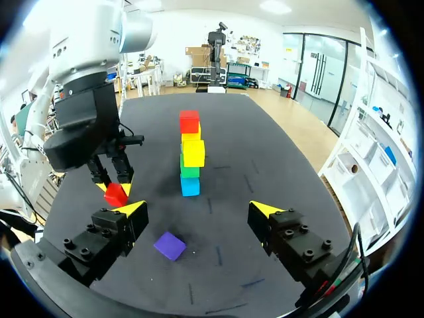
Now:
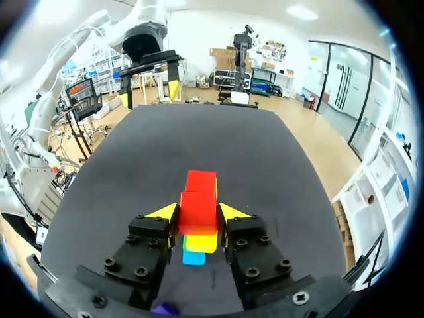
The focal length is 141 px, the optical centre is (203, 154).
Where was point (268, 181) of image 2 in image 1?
[242, 137]
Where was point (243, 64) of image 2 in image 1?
[218, 60]
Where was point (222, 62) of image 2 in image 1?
[198, 60]
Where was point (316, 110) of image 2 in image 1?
[293, 98]
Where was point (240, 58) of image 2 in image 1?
[215, 54]
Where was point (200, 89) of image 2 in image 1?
[177, 87]
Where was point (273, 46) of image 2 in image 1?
[247, 41]
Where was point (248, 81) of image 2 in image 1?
[224, 75]
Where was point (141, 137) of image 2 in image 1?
[134, 120]
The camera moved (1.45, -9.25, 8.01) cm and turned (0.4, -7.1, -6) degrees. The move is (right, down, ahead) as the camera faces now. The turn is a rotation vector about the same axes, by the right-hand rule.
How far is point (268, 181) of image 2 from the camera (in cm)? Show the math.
Match in image 1: (242, 137)
Lens distortion: too large to triangulate
Depth ~ 29.0 cm
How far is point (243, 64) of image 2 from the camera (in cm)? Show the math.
Match in image 1: (218, 60)
Lens distortion: too large to triangulate
Depth ~ 192.9 cm
